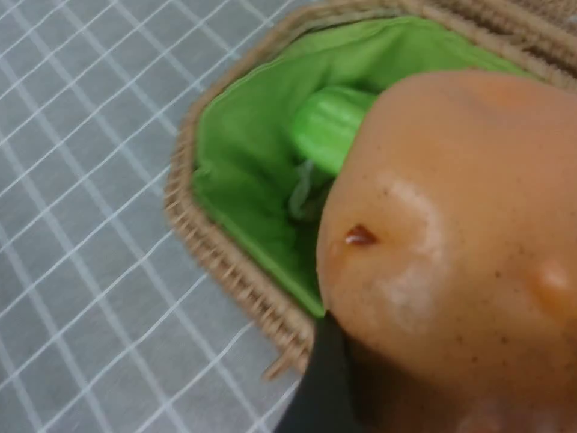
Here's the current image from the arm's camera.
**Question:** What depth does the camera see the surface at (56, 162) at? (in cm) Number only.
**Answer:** 49.9

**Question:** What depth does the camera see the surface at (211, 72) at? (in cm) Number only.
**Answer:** 49.6

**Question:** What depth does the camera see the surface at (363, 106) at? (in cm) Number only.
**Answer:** 31.4

